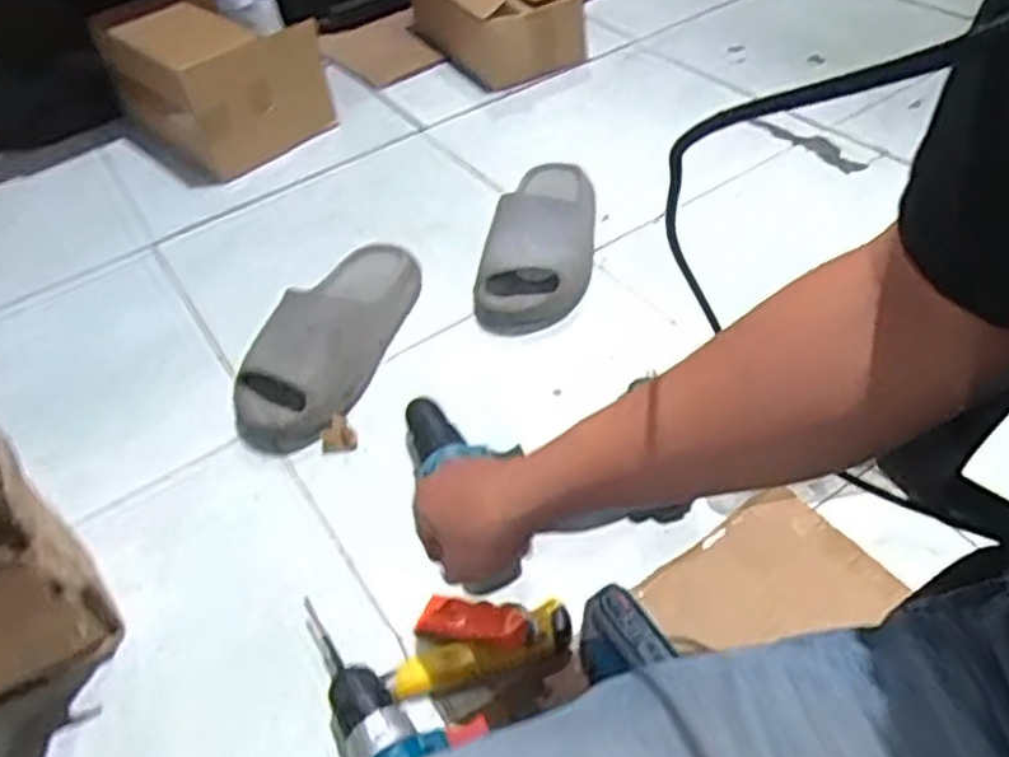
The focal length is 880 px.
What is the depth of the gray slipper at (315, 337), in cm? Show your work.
Opposite edges: (387, 243), (255, 450)
Real size across the view ≈ 25.5 cm
Size in pixels = √((387 − 255)² + (450 − 243)²) = 246 px
Distance = focal length × real size ÷ size in pixels = 880 × 25.5 ÷ 246 = 91.2 cm
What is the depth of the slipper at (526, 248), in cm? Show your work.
Opposite edges: (560, 162), (520, 334)
Real size across the view ≈ 20.2 cm
Size in pixels = √((560 − 520)² + (334 − 162)²) = 177 px
Distance = focal length × real size ÷ size in pixels = 880 × 20.2 ÷ 177 = 100.4 cm
